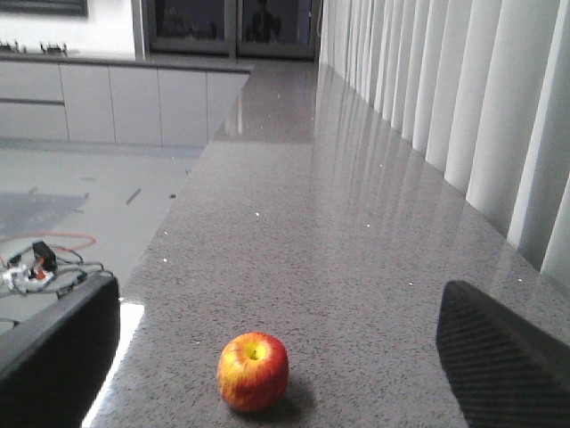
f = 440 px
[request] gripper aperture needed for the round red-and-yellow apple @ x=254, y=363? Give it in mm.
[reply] 69
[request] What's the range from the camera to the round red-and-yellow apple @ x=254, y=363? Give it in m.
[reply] 0.425
